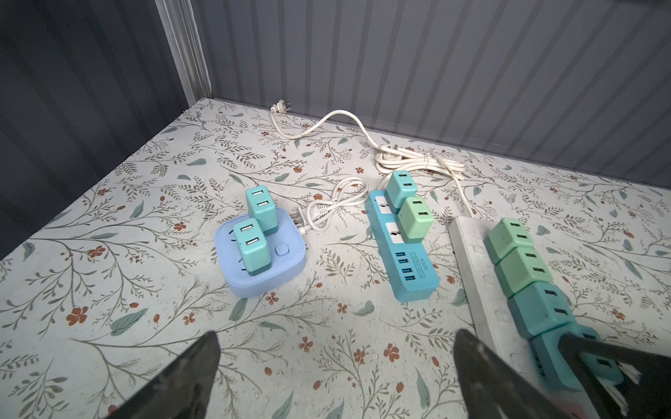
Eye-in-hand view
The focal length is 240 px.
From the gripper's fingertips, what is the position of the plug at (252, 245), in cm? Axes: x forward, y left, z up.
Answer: (14.0, 8.2, 1.8)
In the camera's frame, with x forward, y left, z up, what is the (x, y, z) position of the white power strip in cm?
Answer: (34.5, -19.5, -2.9)
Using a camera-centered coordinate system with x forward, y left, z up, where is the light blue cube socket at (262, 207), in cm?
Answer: (26.6, 8.3, 0.2)
